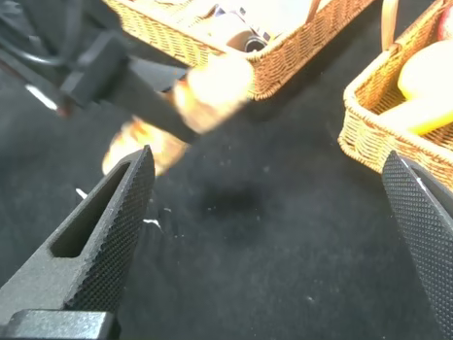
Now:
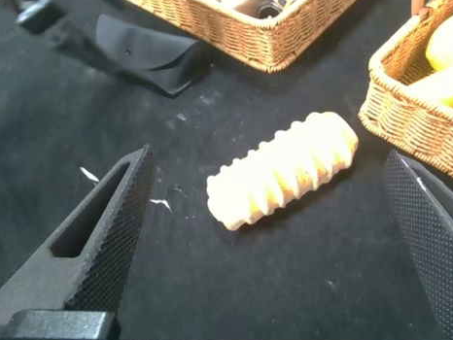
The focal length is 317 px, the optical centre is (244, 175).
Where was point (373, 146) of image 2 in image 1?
[350, 169]
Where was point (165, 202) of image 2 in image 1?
[156, 222]
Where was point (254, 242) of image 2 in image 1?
[238, 260]
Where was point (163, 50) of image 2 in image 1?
[157, 79]
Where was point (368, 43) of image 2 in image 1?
[348, 73]
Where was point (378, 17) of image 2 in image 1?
[357, 50]
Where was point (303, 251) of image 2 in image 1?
[285, 268]
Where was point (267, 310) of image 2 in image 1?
[250, 325]
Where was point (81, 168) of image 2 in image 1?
[77, 189]
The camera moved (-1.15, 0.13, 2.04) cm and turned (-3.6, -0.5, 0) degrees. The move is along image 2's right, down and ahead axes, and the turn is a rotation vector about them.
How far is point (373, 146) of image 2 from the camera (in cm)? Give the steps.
Match in image 1: (350, 169)
Lens distortion: small
Corrected for the turn = (350, 169) rotated by (3.6, 0.5, 0) degrees = (353, 149)
Parallax in x = 353 − 373 = -20 px
Pixels from centre = 353 − 244 = 109 px
Depth = (focal length × move right − pixels from centre × move ahead) ÷ parallax = (317 × (-1.15) − 109 × 2.04) ÷ (-20) = (-364.55 − 222.36) ÷ (-20) = -586.91 ÷ (-20) = 29.3 cm
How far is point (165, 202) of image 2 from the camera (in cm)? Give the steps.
Match in image 1: (156, 222)
Lens distortion: small
Corrected for the turn = (156, 222) rotated by (3.6, 0.5, 0) degrees = (160, 202)
Parallax in x = 160 − 165 = -5 px, too small to triangulate
Depth by eye ≈ 31.4 cm
